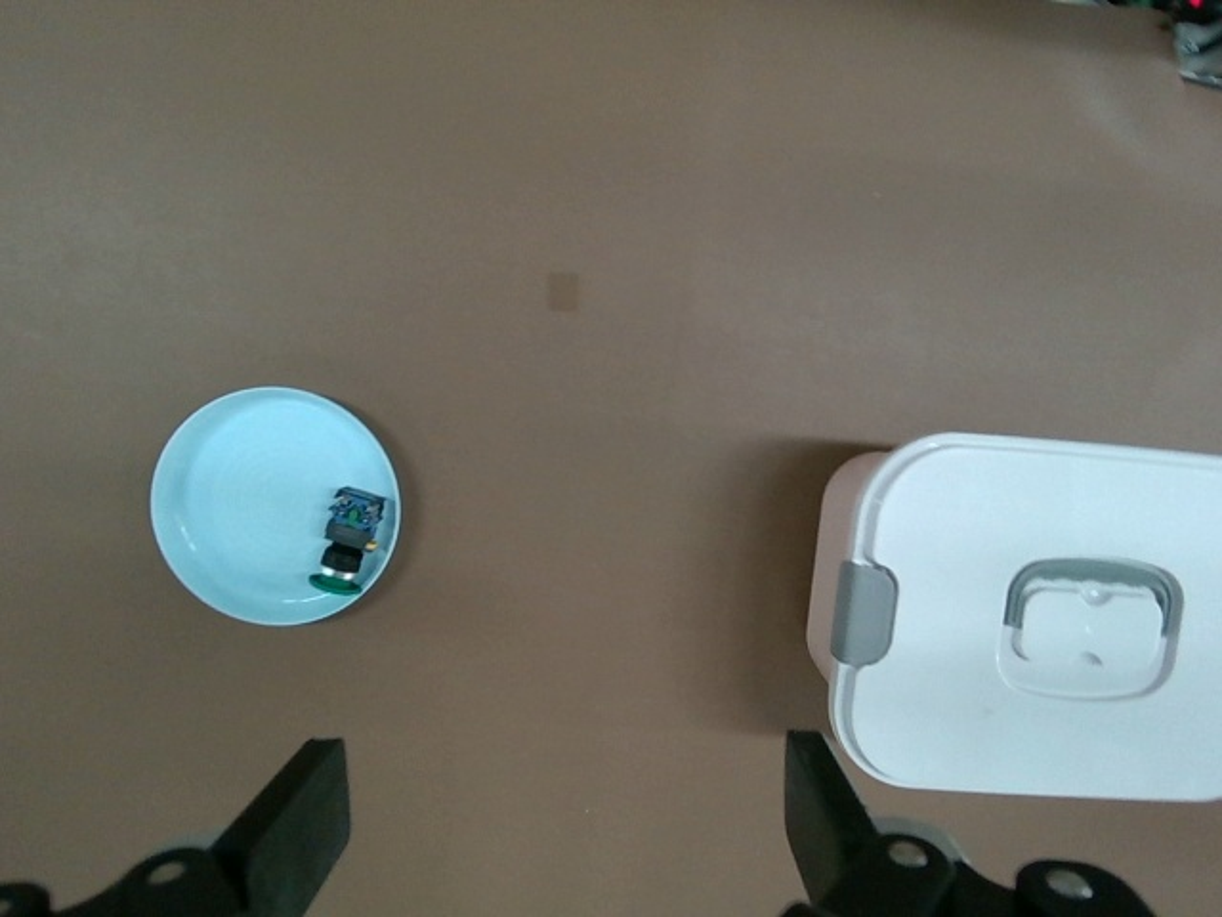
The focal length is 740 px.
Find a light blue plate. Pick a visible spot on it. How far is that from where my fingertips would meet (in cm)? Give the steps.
Where the fingertips would meet: at (570, 746), depth ≈ 16.4 cm
Light blue plate: at (249, 476), depth ≈ 57.4 cm
Forward = object depth − fingertip depth = 57.4 − 16.4 = 41.0 cm
Right of the fingertips ≈ -27.6 cm
Down from the fingertips ≈ -5.5 cm
Distance = √(forward² + right² + down²) = √(41.0² + (-27.6)² + (-5.5)²) = 49.7 cm
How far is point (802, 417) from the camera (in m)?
0.60
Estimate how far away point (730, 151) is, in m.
0.57
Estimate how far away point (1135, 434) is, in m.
0.63
